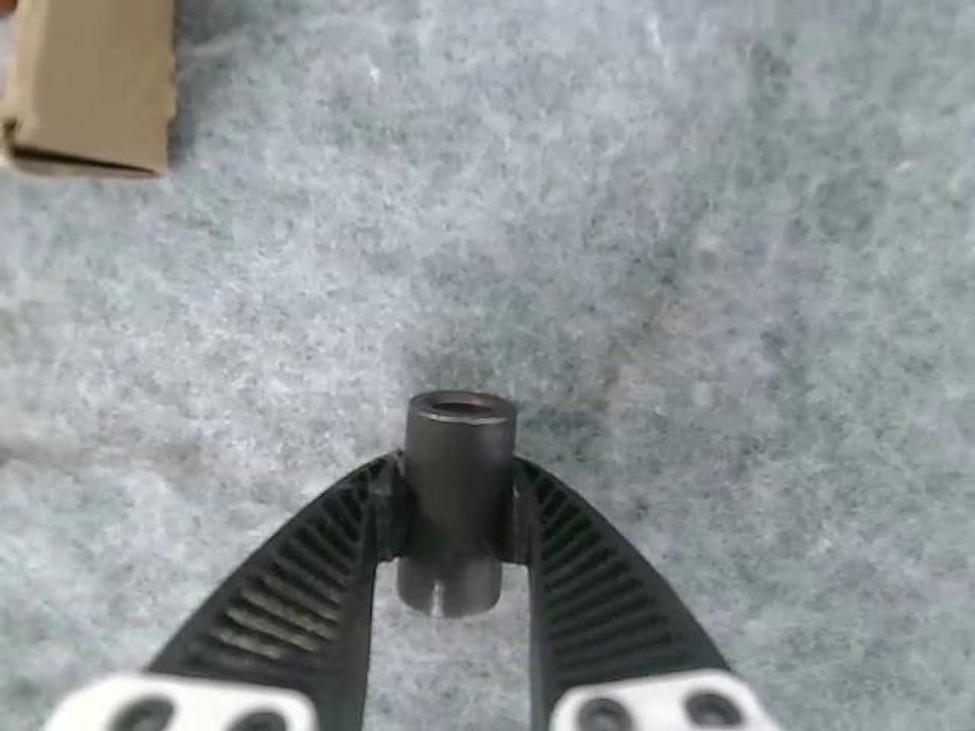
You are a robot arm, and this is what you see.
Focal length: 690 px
The z-distance from the camera to the box is ten centimetres.
Measured end to end, the dark cylindrical metal sleeve is approximately four centimetres.
Taking depth into account, the dark cylindrical metal sleeve at <459, 456> and the box at <89, 95> are eight centimetres apart.
The estimated depth of the dark cylindrical metal sleeve from the camera is eleven centimetres.
